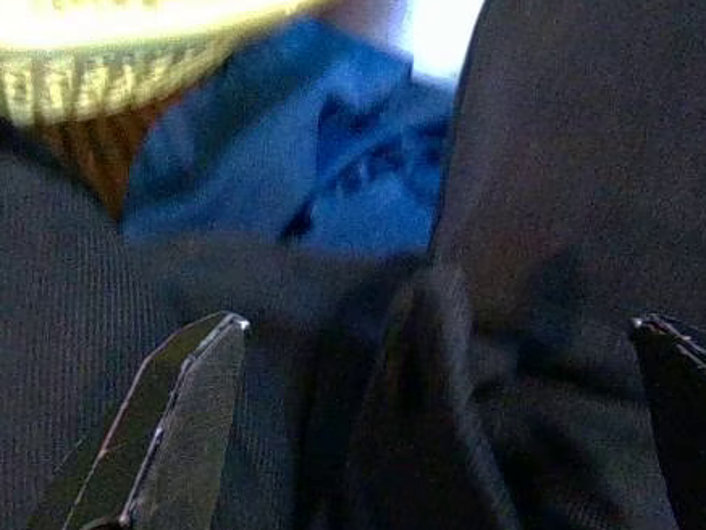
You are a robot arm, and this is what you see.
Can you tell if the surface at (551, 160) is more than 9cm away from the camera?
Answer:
Yep
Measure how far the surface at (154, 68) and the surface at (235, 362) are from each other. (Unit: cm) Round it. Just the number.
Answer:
13
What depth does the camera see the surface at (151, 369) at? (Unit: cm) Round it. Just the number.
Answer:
8
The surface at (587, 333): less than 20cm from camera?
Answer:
Yep
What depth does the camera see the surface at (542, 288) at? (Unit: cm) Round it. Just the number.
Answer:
13
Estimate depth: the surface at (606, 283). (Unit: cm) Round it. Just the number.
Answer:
13
